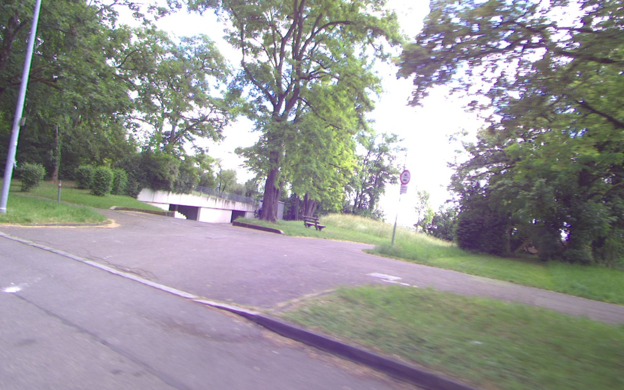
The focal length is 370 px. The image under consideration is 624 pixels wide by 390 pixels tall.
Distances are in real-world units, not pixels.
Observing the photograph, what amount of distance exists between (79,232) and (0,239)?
175 cm

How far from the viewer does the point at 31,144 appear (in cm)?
3030

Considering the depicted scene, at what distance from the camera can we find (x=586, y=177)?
55.9 feet

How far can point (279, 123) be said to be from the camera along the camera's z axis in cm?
1943

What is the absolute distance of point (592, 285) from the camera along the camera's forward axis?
1043 centimetres

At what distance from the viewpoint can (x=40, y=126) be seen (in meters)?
33.6

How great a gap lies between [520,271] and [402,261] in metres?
4.42

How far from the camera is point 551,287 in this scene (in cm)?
1012

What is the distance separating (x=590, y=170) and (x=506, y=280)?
7.73m

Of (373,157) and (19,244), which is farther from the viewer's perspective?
(373,157)

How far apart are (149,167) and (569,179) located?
97.3 ft

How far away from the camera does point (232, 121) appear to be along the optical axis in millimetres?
38423

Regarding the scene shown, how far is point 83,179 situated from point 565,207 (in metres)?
30.2

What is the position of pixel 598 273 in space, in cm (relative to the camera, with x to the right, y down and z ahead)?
(1041, 273, 1297)

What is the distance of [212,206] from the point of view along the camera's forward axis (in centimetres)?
4732

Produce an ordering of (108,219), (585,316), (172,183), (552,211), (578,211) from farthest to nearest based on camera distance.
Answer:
(172,183) > (552,211) > (578,211) > (108,219) > (585,316)

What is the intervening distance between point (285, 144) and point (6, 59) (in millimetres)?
11253

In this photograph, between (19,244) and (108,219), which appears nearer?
(19,244)

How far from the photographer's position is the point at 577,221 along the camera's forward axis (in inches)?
624

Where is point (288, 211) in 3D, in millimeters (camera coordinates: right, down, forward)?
(-4290, 3028, 69589)

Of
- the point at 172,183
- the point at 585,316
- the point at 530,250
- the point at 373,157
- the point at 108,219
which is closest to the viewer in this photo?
the point at 585,316

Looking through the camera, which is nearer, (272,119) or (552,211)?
(552,211)

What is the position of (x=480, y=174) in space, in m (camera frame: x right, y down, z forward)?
(9.69, -1.15, 20.89)
